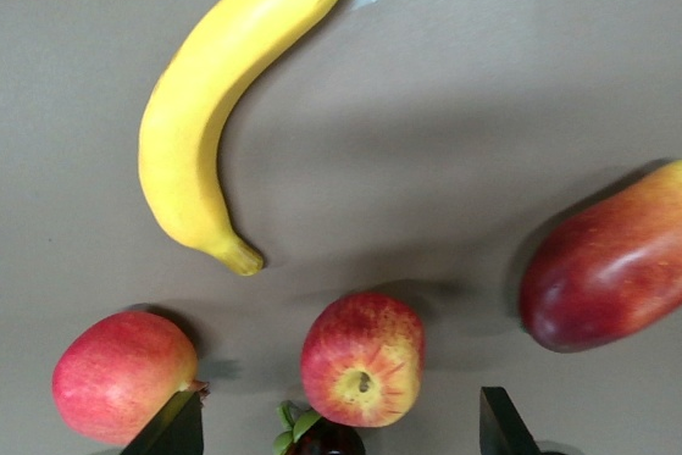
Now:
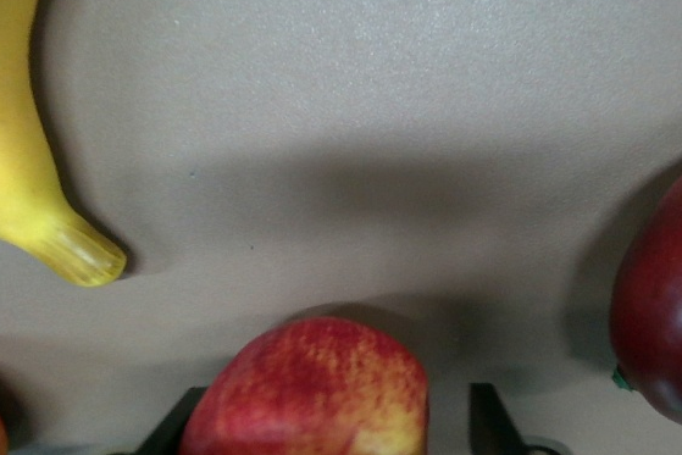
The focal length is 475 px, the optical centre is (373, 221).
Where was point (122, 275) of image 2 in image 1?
[261, 269]
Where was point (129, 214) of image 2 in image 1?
[263, 236]
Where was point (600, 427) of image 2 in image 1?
[522, 354]
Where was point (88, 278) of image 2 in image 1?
[246, 271]
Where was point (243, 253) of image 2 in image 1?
[325, 257]
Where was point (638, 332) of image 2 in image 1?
[523, 305]
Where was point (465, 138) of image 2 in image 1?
[445, 201]
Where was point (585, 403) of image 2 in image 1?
[513, 341]
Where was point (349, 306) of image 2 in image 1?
[382, 286]
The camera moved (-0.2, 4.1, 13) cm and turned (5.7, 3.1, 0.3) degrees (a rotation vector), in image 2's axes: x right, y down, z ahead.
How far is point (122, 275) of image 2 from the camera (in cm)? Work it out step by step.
Match in image 1: (261, 269)
Lens distortion: small
With the camera's turn undone = (261, 269) rotated by (-5.7, -3.1, -0.3) degrees = (232, 319)
Disparity in x = 232 - 122 = 110 px
Pixels from centre = 232 - 373 = -141 px
Depth = (focal length * move right - pixels from centre * move ahead) / disparity = (475 * (-0.2) - (-141) * 13) / 110 = (-95 - (-1833)) / 110 = 1738 / 110 = 15.8 cm
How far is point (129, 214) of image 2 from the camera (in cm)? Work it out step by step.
Match in image 1: (263, 236)
Lens distortion: small
With the camera's turn undone = (263, 236) rotated by (-5.7, -3.1, -0.3) degrees = (235, 285)
Disparity in x = 235 - 129 = 106 px
Pixels from centre = 235 - 373 = -138 px
Depth = (focal length * move right - pixels from centre * move ahead) / disparity = (475 * (-0.2) - (-138) * 13) / 106 = (-95 - (-1794)) / 106 = 1699 / 106 = 16.0 cm
